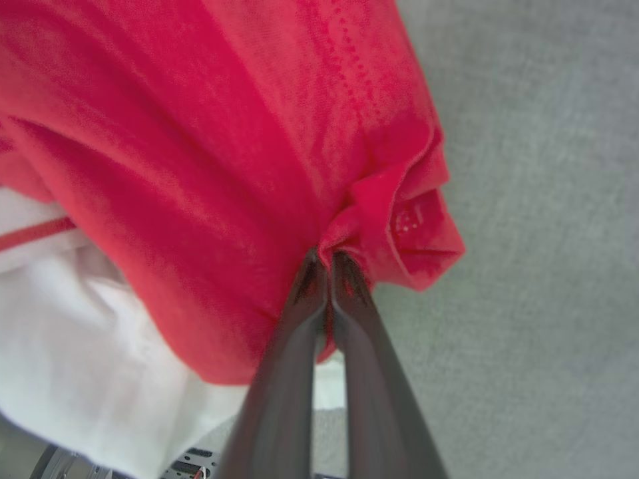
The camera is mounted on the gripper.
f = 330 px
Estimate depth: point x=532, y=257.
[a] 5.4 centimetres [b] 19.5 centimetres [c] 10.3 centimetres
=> [c]
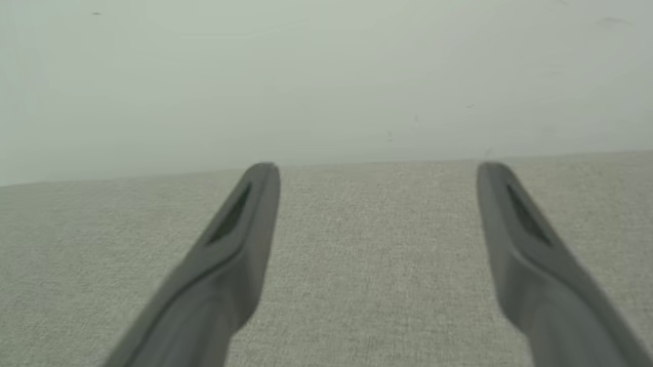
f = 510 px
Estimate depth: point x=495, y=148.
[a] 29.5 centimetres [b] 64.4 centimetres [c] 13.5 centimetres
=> [b]
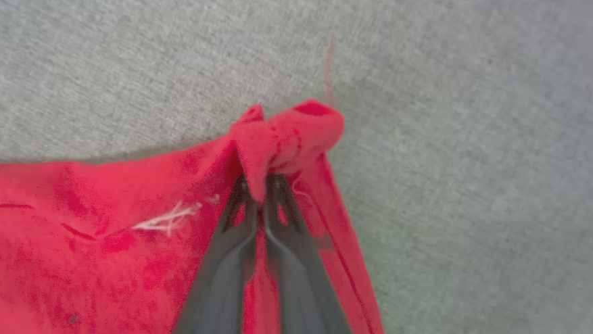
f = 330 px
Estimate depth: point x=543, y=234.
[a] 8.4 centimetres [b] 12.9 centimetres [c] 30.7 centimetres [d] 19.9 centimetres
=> [b]
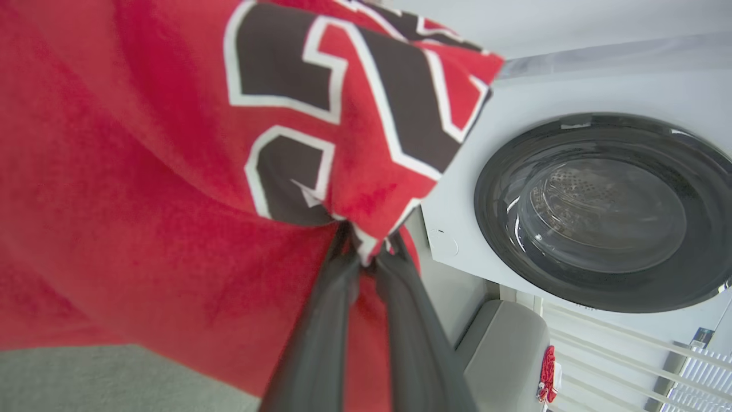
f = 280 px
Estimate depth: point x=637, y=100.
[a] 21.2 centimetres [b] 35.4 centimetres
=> [b]
